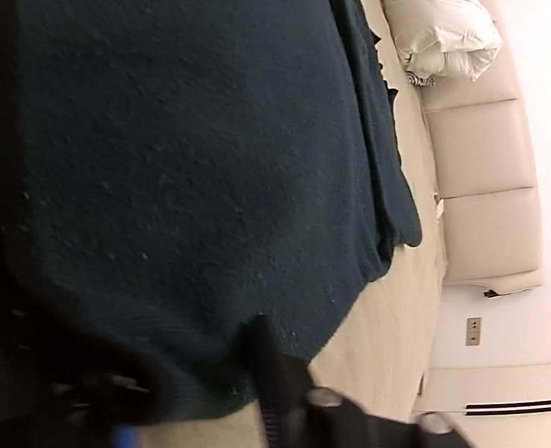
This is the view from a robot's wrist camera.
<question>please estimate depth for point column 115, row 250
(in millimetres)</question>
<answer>89</answer>
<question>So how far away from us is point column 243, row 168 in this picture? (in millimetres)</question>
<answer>131</answer>
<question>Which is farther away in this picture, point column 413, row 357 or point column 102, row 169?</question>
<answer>point column 413, row 357</answer>
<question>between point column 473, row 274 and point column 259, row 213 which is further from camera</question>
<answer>point column 473, row 274</answer>
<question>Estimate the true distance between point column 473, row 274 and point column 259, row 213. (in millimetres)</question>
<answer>1957</answer>
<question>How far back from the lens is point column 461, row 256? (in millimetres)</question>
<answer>1771</answer>
